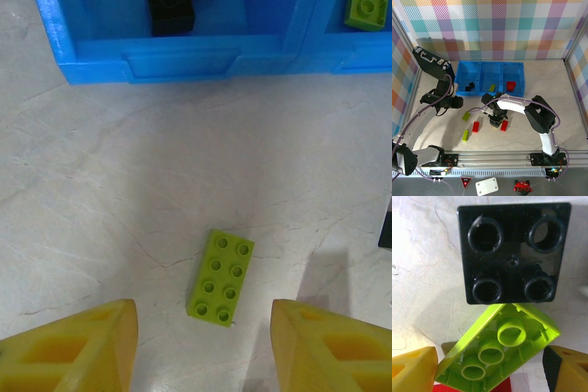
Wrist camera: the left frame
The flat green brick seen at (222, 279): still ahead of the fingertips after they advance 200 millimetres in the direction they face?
no

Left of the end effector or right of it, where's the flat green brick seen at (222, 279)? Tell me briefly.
Relative to the gripper, the flat green brick seen at (222, 279) is on the right.

